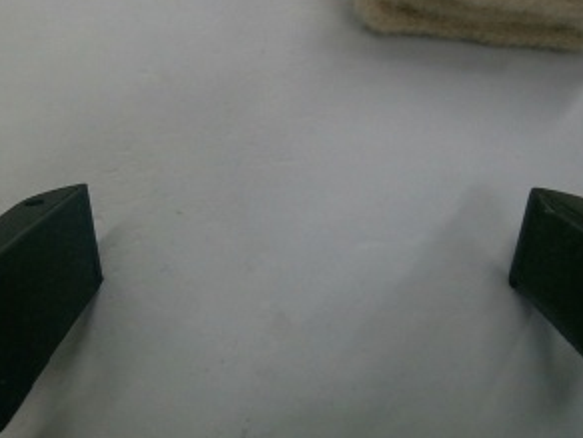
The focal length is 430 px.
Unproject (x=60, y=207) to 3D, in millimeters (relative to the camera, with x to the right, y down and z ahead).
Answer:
(-40, -2, 73)

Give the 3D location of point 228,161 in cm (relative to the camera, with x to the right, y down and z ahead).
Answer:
(-1.6, -1.5, 10.9)

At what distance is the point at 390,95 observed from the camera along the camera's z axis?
120 millimetres

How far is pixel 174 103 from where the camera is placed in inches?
4.53

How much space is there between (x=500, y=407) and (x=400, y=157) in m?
0.06

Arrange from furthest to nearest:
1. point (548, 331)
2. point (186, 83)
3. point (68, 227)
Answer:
1. point (186, 83)
2. point (548, 331)
3. point (68, 227)

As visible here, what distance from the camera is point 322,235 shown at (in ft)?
0.33

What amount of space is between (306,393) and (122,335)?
0.132 feet

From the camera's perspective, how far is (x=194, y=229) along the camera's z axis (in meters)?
0.10

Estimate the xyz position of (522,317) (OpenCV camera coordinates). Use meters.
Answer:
(0.051, 0.021, 0.097)

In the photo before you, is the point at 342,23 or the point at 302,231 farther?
the point at 342,23

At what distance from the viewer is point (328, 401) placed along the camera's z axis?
88 millimetres

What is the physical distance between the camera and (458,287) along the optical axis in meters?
0.10

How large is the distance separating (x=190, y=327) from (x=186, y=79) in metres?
0.07

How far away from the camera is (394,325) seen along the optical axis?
9.4 centimetres

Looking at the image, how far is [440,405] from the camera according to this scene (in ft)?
0.29

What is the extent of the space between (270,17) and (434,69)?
0.166ft

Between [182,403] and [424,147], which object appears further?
[424,147]

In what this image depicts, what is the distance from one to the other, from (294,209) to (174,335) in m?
0.04

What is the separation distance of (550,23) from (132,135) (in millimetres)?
115

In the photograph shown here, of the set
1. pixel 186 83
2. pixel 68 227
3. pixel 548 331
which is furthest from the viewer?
pixel 186 83

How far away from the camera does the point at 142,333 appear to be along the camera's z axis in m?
0.09

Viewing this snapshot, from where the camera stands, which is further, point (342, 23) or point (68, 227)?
point (342, 23)
